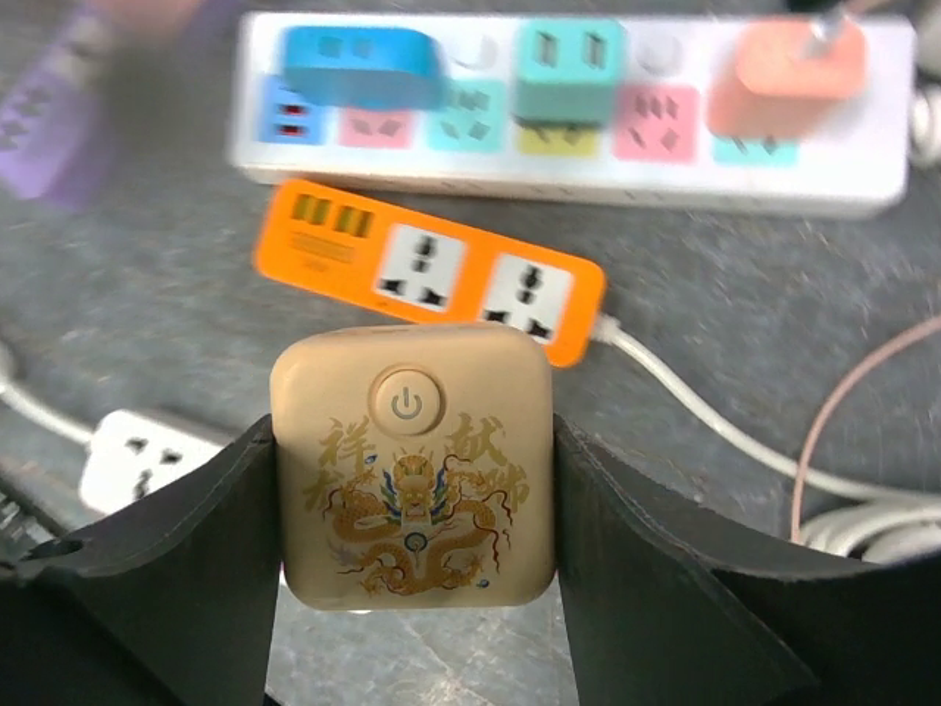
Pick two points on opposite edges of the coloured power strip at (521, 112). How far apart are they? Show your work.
Actual size: about 29.6 cm
Opposite edges: (236, 108), (906, 118)
Apparent size = sqrt((906 - 236)^2 + (118 - 108)^2) = 670 px
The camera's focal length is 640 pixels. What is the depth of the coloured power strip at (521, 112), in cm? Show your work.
Depth = focal length * actual size / apparent size = 640 * 29.6 / 670 = 28.3 cm
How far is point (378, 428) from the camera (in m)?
0.124
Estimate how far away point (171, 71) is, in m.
0.343
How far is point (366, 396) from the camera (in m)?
0.124
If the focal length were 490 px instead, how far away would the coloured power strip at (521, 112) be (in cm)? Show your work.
Depth = focal length * actual size / apparent size = 490 * 29.6 / 670 = 21.6 cm
